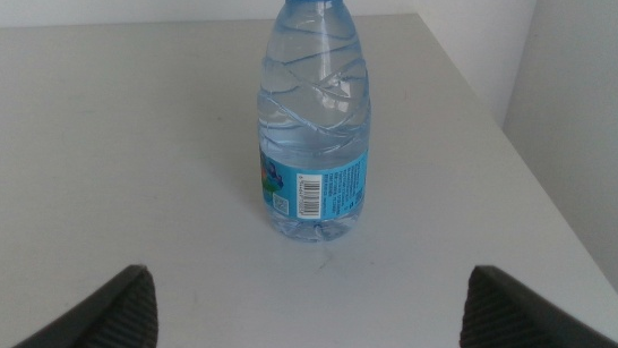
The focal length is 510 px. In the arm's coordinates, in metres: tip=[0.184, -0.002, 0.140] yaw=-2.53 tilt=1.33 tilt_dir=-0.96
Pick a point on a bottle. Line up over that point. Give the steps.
Bottle: at (314, 119)
Going straight down, the gripper lands: below the image
Offset right in the image ≈ 0.008 m
Offset up in the image ≈ 0.152 m
Image right, in the arm's axes = (cos(yaw), sin(yaw)) = (cos(-2.53), sin(-2.53)) = (-0.819, -0.574)
Image up, in the arm's axes = (-sin(yaw), cos(yaw)) = (0.574, -0.819)
Move = offset right * image right + offset up * image up = 0.008 * (-0.819, -0.574) + 0.152 * (0.574, -0.819) = (0.081, -0.129) m
New position = tip + move = (0.184, -0.002) + (0.081, -0.129) = (0.265, -0.131) m
Distance to move = sqrt(0.081^2 + (-0.129)^2) = 0.152 m
Lined up already (within 0.02 m)? 0.152 >= 0.02, so no
